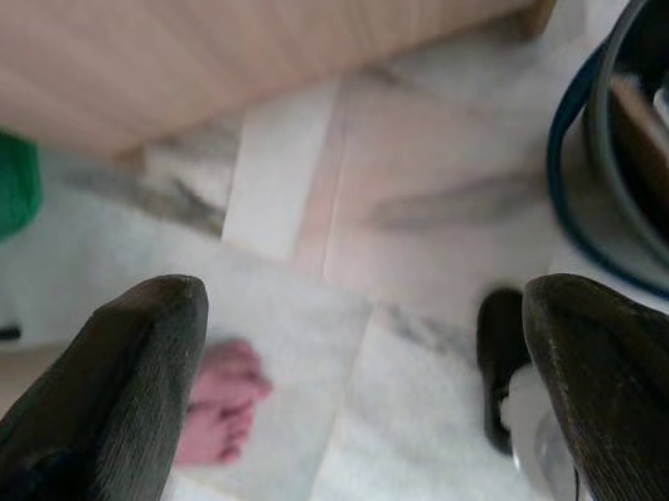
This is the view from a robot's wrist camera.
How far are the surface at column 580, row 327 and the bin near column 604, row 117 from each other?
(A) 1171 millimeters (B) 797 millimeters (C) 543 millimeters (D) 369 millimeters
(D)
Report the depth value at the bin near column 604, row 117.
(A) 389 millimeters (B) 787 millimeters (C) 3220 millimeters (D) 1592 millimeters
(A)
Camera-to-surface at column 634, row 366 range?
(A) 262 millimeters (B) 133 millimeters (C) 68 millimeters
(C)
